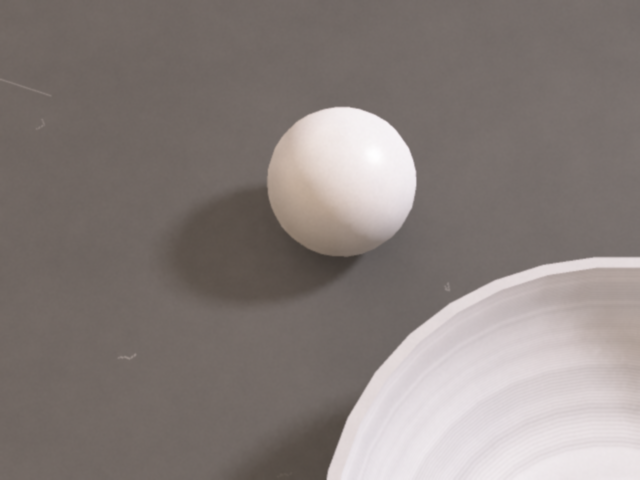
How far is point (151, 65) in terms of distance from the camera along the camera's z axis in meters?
0.36

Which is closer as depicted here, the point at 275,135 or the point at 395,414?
the point at 395,414

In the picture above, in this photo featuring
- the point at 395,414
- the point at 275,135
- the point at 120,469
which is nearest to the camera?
the point at 395,414

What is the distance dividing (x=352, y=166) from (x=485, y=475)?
87 millimetres

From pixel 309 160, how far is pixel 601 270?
8.1 cm

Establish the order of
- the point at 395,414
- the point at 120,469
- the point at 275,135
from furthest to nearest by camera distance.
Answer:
the point at 275,135, the point at 120,469, the point at 395,414

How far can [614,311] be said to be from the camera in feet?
0.90

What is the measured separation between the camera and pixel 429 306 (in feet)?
1.00

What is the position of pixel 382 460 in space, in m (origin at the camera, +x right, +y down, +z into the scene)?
(0.015, 0.052, 0.252)

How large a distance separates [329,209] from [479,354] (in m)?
0.06

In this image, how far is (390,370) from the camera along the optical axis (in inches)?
9.71

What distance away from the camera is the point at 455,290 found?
0.31 metres

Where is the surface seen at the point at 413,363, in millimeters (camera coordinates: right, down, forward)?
(22, 29, 254)

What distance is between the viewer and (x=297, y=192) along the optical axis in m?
0.29

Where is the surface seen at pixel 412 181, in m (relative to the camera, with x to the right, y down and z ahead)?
(0.026, -0.016, 0.297)

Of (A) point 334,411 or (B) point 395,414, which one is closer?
(B) point 395,414

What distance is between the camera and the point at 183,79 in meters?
0.36

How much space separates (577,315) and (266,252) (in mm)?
94

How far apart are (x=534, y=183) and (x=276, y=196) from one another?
0.287ft

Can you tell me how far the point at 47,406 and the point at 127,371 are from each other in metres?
0.02

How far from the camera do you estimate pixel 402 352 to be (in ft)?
0.82

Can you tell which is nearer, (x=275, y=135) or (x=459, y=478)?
(x=459, y=478)

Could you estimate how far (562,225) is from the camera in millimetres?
324
